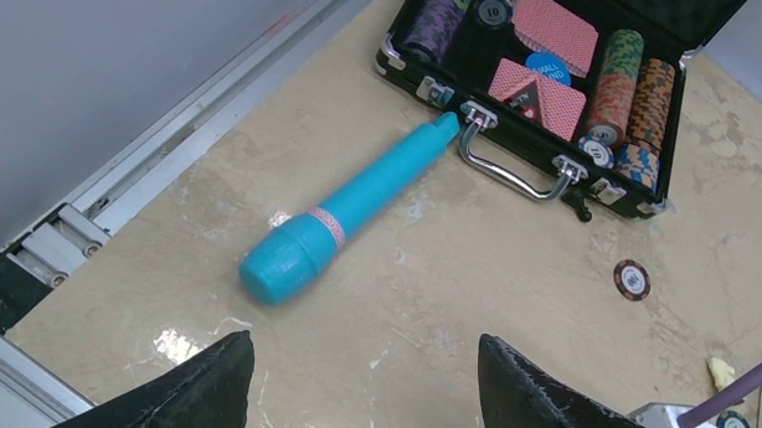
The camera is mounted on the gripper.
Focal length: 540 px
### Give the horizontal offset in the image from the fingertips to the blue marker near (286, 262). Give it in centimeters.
left 6.2 centimeters

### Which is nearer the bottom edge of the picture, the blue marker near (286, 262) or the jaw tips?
the jaw tips

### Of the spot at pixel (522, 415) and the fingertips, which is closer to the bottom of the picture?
the spot at pixel (522, 415)

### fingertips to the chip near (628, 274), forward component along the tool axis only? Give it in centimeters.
around 23.5 centimeters

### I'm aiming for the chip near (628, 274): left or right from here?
right

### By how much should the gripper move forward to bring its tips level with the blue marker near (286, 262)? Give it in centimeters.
around 14.9 centimeters

